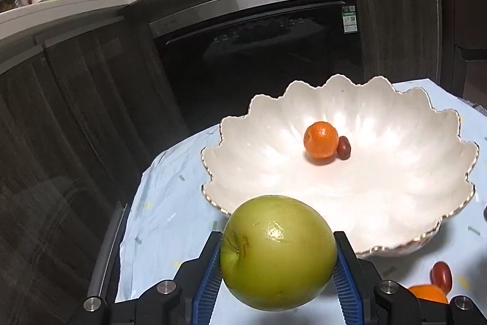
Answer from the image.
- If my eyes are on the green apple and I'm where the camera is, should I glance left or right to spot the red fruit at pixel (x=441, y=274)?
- right
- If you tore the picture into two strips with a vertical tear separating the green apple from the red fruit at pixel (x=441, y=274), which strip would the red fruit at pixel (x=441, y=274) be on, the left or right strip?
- right
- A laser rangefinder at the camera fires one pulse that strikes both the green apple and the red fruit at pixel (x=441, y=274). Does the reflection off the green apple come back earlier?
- yes
